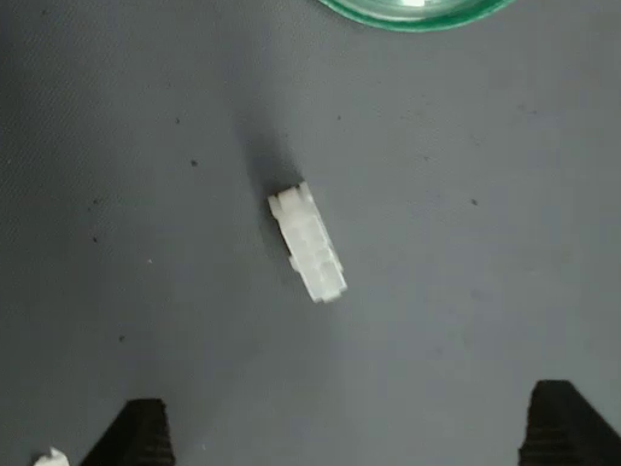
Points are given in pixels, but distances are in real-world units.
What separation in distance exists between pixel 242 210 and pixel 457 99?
0.236ft

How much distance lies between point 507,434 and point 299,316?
3.65 inches

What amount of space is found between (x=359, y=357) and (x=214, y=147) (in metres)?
0.085

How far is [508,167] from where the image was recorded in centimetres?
23.0

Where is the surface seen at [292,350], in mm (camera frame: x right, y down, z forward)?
(-6, 38, 236)

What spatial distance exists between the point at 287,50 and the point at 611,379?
167 millimetres

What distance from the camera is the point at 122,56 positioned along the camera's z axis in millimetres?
198

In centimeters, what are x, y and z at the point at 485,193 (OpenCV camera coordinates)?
(5.5, -1.2, 23.1)

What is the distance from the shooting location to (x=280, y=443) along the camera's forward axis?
247mm

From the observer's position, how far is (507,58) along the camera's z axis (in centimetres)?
21.8

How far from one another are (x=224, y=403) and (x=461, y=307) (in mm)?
84

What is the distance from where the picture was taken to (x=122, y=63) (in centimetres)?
19.8

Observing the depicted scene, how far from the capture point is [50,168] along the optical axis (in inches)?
8.02

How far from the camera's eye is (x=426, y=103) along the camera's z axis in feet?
0.715

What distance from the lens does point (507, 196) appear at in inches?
9.18

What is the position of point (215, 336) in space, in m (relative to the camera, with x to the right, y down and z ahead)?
(-0.030, 0.032, 0.230)

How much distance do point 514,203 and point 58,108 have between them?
0.139m

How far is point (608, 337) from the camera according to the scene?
0.851 ft
